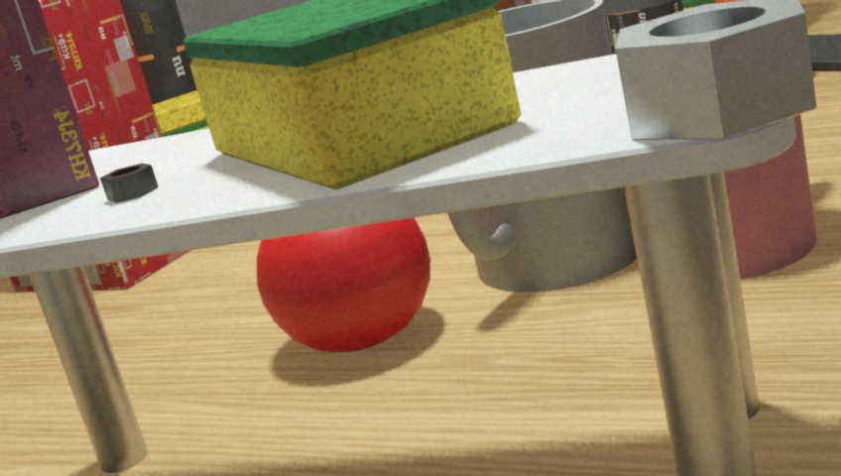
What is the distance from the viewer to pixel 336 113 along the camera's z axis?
0.829 ft

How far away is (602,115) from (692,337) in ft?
0.19

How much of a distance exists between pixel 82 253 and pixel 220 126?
2.33 inches

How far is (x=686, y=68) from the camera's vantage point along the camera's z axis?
22.4cm

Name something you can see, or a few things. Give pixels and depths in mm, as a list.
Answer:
- nut (716, 69): 220 mm

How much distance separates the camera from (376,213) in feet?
0.83

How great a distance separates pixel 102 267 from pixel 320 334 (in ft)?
0.77

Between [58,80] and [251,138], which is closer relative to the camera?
[251,138]

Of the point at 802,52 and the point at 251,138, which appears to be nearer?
the point at 802,52

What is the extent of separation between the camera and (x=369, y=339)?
1.478 feet

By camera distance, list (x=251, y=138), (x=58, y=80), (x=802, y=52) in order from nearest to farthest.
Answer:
(x=802, y=52) < (x=251, y=138) < (x=58, y=80)

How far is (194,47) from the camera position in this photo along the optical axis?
1.012 ft

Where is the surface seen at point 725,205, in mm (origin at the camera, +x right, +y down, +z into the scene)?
(91, -10, 328)

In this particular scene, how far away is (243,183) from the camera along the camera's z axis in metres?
0.29

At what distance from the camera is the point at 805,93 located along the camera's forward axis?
22.7cm

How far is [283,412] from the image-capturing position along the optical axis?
0.43 m

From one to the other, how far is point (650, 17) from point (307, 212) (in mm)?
396

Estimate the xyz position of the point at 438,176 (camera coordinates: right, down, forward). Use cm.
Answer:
(0.4, -1.4, 24.9)
